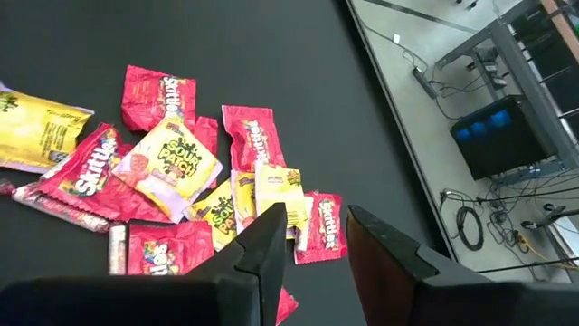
- How long is a straight line from the fingertips to the red packet at pixel [172, 248], in inches?
= 8.3
- remaining gripper advance to the yellow packet at pixel [169, 167], in inches?
= 6.4
- To grab the yellow packet at pixel [169, 167], do I steer left or right?
= left
